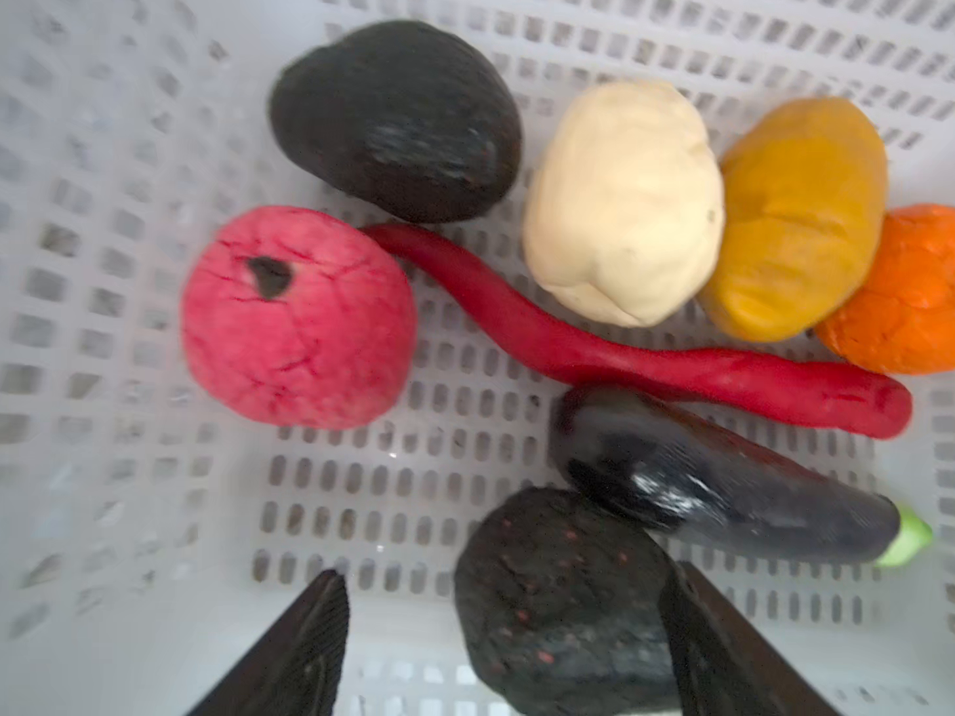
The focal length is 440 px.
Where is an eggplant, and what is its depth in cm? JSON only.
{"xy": [676, 474], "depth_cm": 14.2}
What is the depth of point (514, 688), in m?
0.120
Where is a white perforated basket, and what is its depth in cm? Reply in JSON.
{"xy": [77, 56], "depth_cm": 9.5}
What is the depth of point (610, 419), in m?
0.146
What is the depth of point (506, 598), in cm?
12.5
